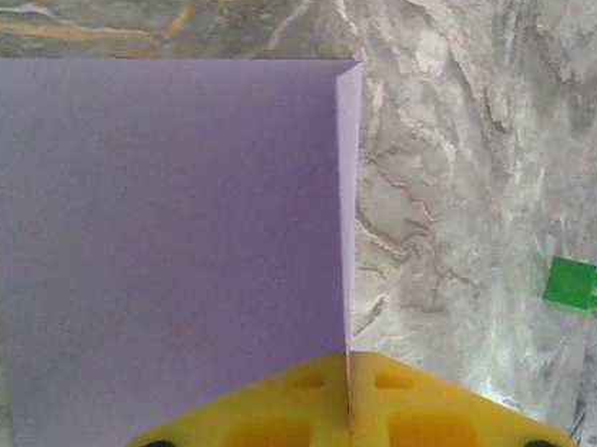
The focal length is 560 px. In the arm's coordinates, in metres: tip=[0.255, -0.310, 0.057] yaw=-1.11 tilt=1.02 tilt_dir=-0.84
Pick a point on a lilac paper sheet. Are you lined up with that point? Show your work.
Lilac paper sheet: at (163, 261)
Going straight down, the gripper lands at: (176, 323)
Offset right in the picture ≈ -0.016 m
Offset up in the picture ≈ 0.022 m
Picture right, in the arm's axes = (cos(yaw), sin(yaw)) = (cos(-1.11), sin(-1.11)) = (0.445, -0.896)
Picture up, in the arm's axes = (-sin(yaw), cos(yaw)) = (0.896, 0.445)
Move = offset right * picture right + offset up * picture up = -0.016 * (0.445, -0.896) + 0.022 * (0.896, 0.445) = (0.013, 0.024) m
Goal = tip + move = (0.255, -0.310) + (0.013, 0.024) = (0.268, -0.286) m
Distance to move = sqrt(0.013^2 + 0.024^2) = 0.027 m
Lined up (within 0.02 m)? 0.027 >= 0.02, so no
